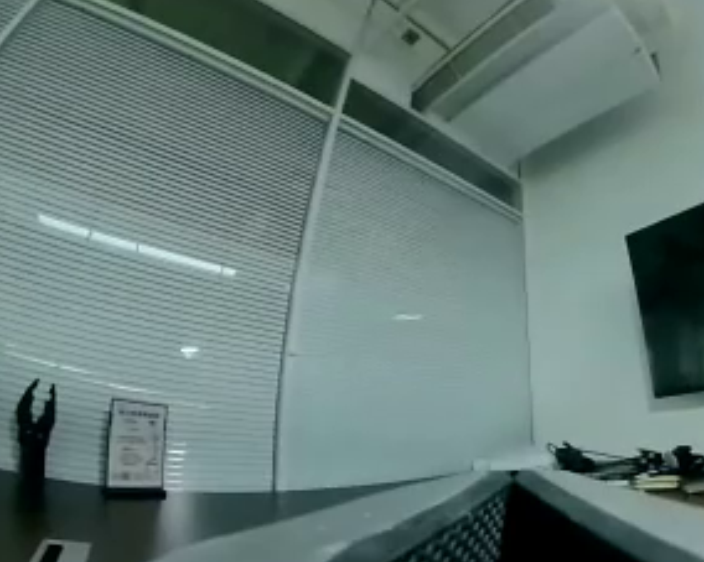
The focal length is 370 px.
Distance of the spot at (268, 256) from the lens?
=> ~137 cm
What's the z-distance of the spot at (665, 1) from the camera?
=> ~132 cm
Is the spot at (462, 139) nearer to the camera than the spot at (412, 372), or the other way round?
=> The spot at (412, 372)
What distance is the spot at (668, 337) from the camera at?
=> ~102 cm
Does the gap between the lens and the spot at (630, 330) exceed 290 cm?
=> No
